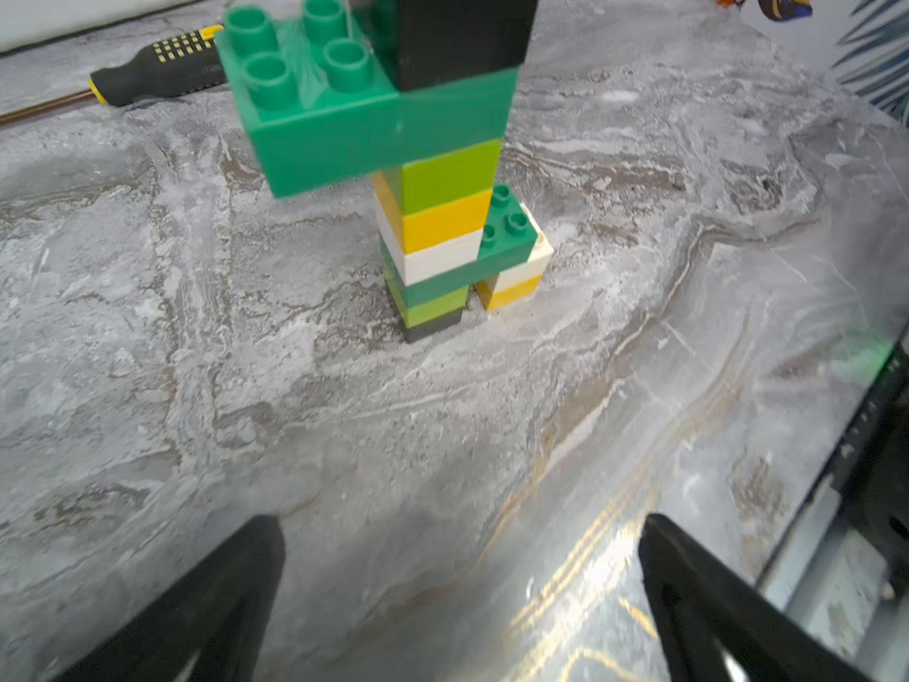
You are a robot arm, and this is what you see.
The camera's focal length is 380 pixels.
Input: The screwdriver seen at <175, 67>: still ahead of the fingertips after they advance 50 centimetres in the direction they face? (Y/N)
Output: N
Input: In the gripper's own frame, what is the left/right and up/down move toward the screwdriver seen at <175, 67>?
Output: The gripper should go 0.179 metres to the left and 0.114 metres up.
